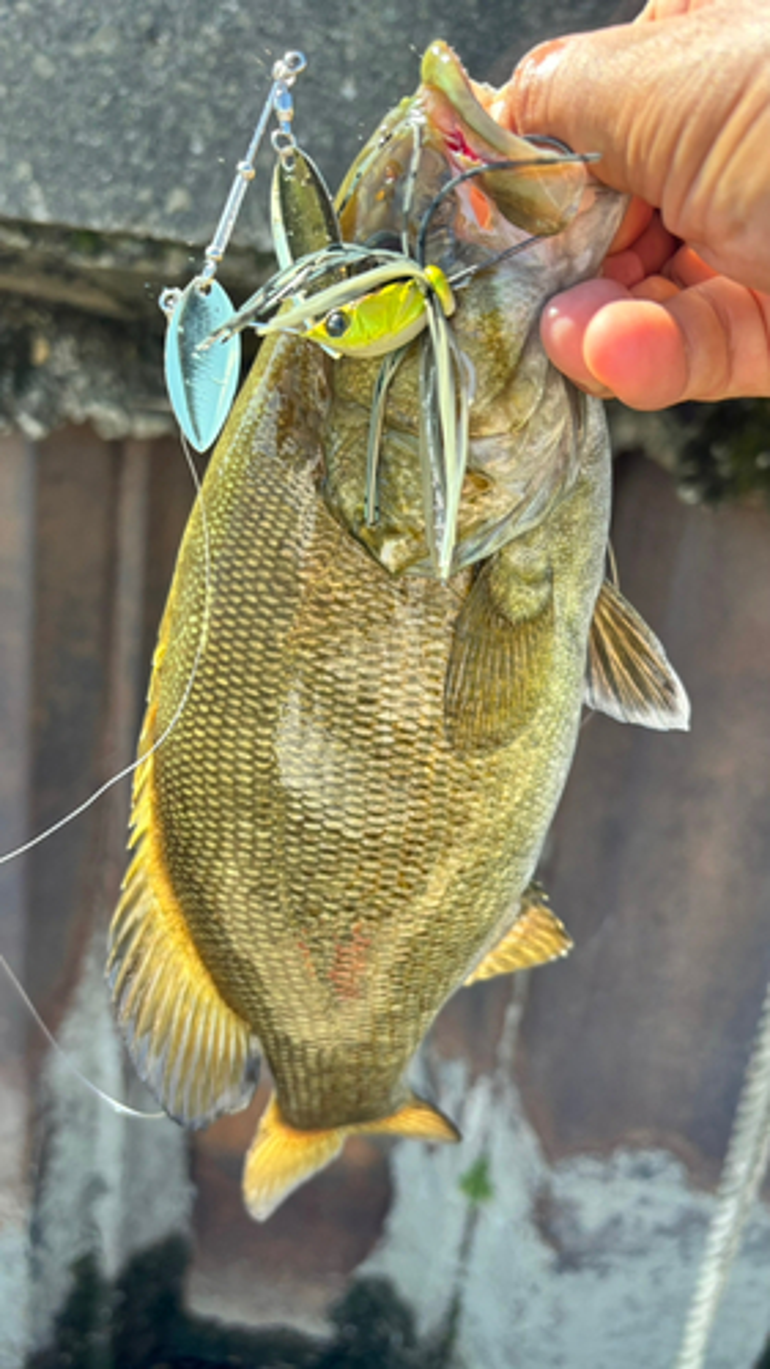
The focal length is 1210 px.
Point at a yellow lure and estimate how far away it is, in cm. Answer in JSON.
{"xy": [385, 316], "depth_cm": 35.4}
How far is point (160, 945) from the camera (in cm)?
49.6
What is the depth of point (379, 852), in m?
0.459
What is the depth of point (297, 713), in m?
0.445
